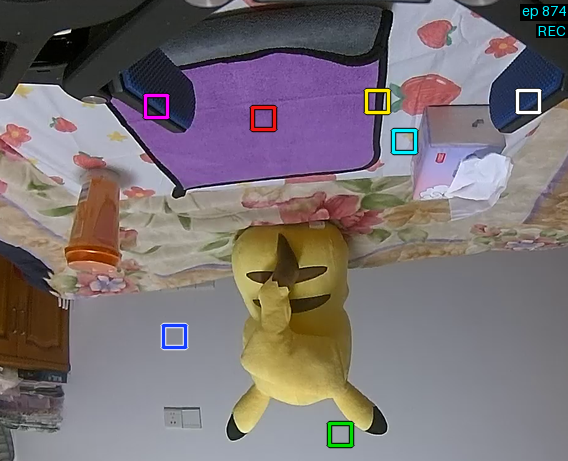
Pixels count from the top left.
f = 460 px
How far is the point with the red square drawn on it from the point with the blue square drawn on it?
159.4 centimetres
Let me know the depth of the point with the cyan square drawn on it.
56.2 centimetres
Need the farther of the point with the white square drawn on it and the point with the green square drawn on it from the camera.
the point with the green square drawn on it
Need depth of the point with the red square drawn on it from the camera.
50.1 centimetres
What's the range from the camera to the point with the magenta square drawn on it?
11.9 centimetres
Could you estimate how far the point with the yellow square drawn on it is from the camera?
47.0 centimetres
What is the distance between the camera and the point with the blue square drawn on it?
191.5 centimetres
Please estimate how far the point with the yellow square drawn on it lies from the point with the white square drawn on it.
37.9 centimetres
